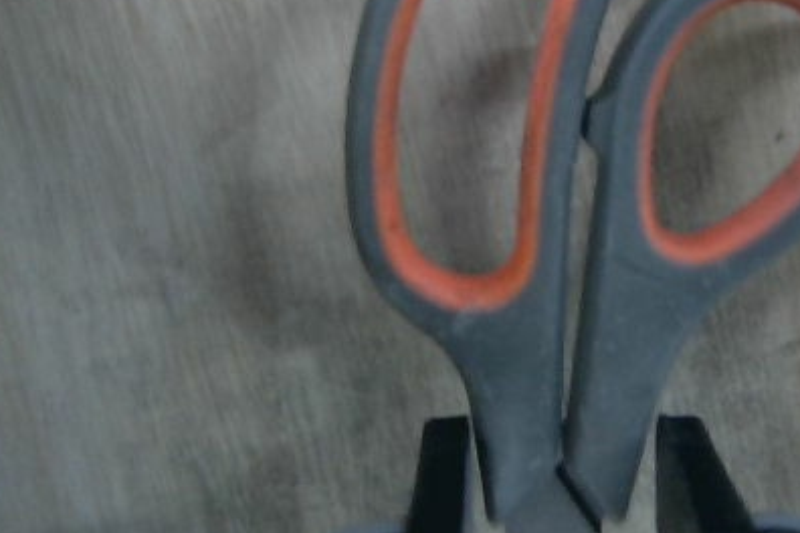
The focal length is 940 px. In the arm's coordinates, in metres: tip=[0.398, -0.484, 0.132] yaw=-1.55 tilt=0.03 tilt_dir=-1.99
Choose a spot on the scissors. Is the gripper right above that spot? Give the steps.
Scissors: pixel (558, 475)
Going straight down, the gripper lands at: (562, 472)
Offset right in the image ≈ -0.002 m
Offset up in the image ≈ 0.008 m
Image right, in the arm's axes = (cos(yaw), sin(yaw)) = (cos(-1.55), sin(-1.55)) = (0.021, -1.000)
Image up, in the arm's axes = (-sin(yaw), cos(yaw)) = (1.000, 0.021)
Move = offset right × image right + offset up × image up = -0.002 × (0.021, -1.000) + 0.008 × (1.000, 0.021) = (0.008, 0.002) m
Goal = tip + move = (0.398, -0.484) + (0.008, 0.002) = (0.406, -0.482) m
Distance to move = √(0.008² + 0.002²) = 0.008 m
Lined up (within 0.02 m)? 0.008 < 0.02, so yes
